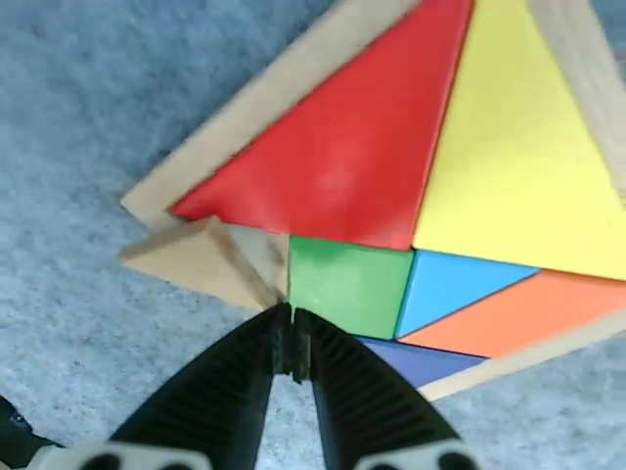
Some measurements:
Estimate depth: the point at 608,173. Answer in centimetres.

10.5 cm.

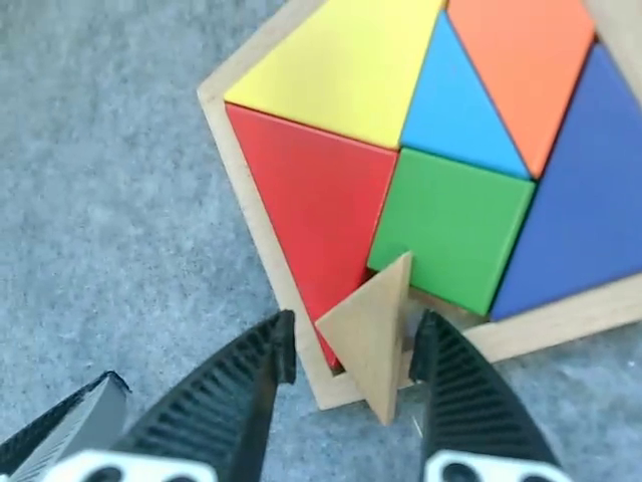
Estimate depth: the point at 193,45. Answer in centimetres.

17.5 cm.

